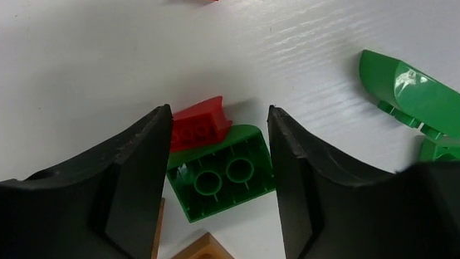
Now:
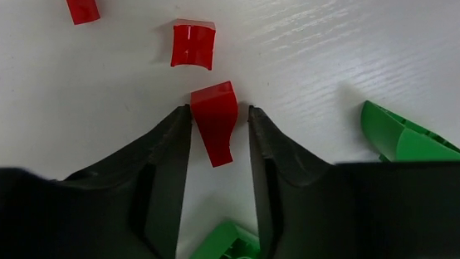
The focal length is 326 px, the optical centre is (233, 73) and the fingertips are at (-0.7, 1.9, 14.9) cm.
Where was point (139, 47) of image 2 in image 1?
out of view
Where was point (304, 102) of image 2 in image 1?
[304, 50]
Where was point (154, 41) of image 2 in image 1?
out of view
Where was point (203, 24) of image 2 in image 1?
out of view
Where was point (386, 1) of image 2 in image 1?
out of view
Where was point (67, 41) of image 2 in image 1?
out of view
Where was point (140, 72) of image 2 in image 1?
[151, 13]
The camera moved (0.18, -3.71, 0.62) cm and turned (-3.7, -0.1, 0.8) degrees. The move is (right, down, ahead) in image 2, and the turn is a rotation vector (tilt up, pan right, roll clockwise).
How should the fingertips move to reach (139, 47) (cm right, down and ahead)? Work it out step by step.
Match in image 1: out of view, so can't triangulate
Estimated depth ≈ 14.1 cm
Right of the camera = (x - centre x) × depth / focal length = (139 - 233) × 14.1 / 326 = -4.1 cm
Down from the camera = (y - centre y) × depth / focal length = (47 - 73) × 14.1 / 326 = -1.1 cm
Offset = (right, down, depth) - fingertips = (-4.1, -1.1, 14.1) - (-0.7, 1.9, 14.9) = (-3.4, -3.0, -0.8) cm
Between the fingers? no
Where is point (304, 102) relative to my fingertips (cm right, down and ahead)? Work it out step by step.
Match in image 1: (304, 50)
Lens distortion: small
Corrected for the turn = (304, 50) rotated by (3.7, 0.1, -0.8) degrees = (305, 28)
Shift in y = 28 - 102 = -74 px
Pixels from centre = 28 - 73 = -45 px
Depth = (focal length × move down - pixels from centre × move ahead) / shift = (326 × (-3.71) - (-45) × 0.62) / (-74) = (-1209.46 - (-27.9)) / (-74) = -1181.56 / (-74) = 16.0 cm
Right of the camera = (x - centre x) × depth / focal length = (304 - 233) × 16.0 / 326 = 3.5 cm
Down from the camera = (y - centre y) × depth / focal length = (102 - 73) × 16.0 / 326 = 1.4 cm
Offset = (right, down, depth) - fingertips = (3.5, 1.4, 16.0) - (-0.7, 1.9, 14.9) = (4.2, -0.5, 1.1) cm
Between the fingers? maybe
